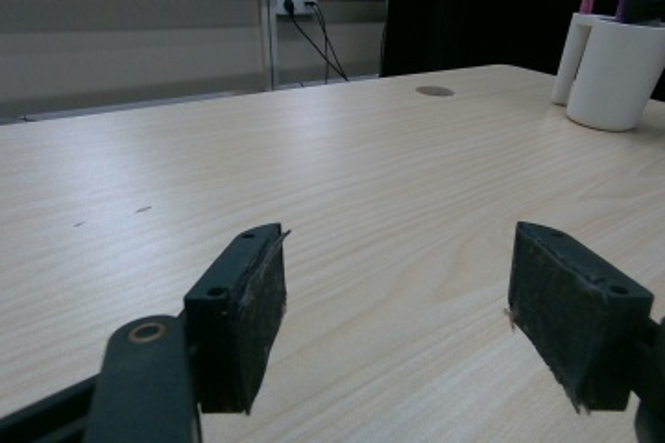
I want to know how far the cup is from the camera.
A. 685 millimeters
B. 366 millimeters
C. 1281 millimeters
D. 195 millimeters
B
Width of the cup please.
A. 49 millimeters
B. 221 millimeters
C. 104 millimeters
C
